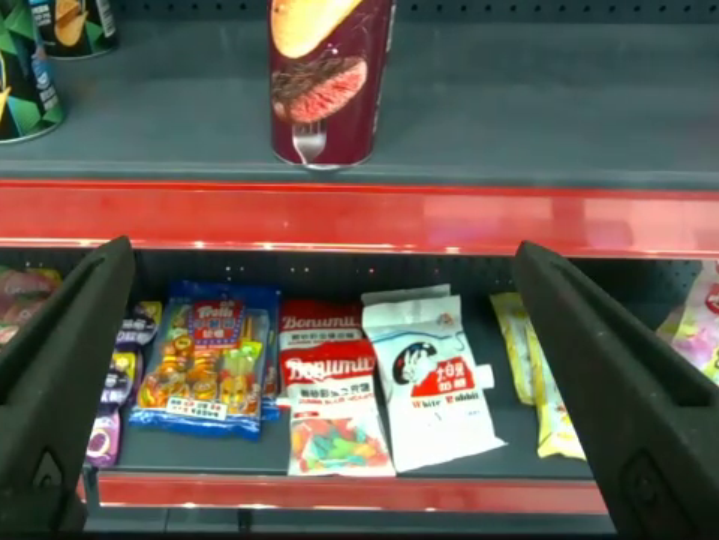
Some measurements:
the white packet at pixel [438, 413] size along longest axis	21 cm
